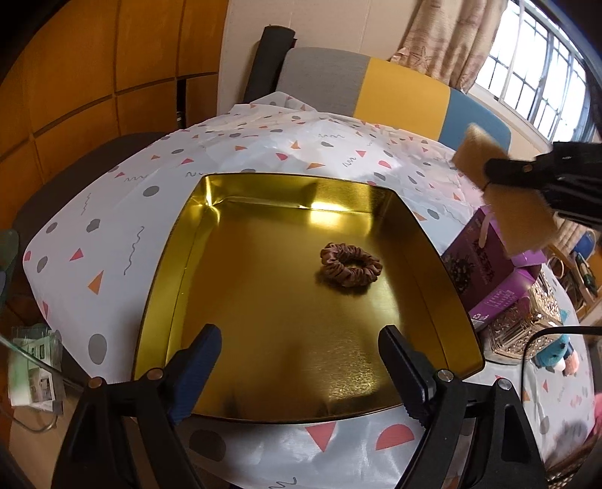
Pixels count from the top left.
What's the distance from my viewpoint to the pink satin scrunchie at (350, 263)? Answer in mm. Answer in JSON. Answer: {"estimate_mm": 250}
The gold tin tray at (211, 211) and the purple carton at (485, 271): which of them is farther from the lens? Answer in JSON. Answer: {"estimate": "gold tin tray"}
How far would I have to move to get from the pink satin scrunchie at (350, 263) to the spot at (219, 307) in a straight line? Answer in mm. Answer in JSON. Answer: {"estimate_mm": 145}
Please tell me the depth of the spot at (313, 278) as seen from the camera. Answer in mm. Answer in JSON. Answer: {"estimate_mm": 246}
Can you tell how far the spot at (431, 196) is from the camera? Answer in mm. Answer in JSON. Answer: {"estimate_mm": 478}
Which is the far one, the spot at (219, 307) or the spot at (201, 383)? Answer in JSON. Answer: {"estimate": "spot at (219, 307)"}
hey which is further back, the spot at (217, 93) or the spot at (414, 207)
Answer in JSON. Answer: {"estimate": "spot at (217, 93)"}
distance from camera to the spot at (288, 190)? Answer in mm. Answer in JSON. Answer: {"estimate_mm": 311}
